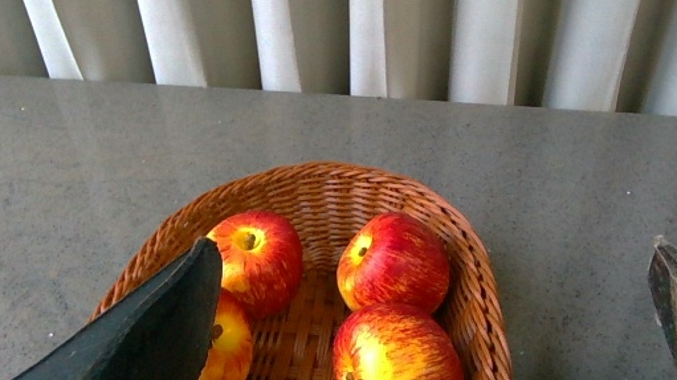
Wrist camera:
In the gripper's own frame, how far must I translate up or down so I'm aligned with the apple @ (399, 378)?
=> Down: 6.4 in.
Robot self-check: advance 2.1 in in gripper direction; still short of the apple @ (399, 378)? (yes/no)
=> Yes.
